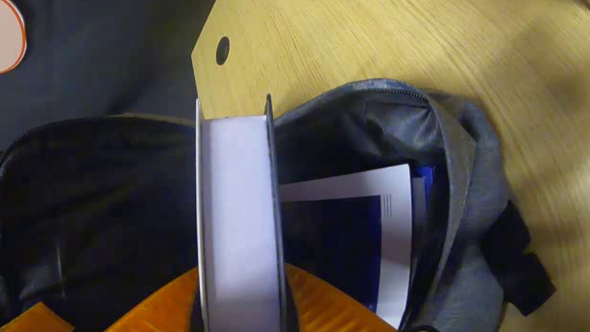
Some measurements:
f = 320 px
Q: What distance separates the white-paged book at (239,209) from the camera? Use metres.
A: I'd estimate 0.12 metres.
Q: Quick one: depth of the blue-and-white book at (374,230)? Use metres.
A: Depth: 0.21 metres.
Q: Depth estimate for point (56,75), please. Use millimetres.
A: Around 490 millimetres.
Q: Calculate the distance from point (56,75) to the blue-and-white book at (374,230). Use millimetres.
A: Around 687 millimetres, point to point.
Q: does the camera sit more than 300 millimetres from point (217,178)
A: no
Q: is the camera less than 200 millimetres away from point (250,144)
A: yes
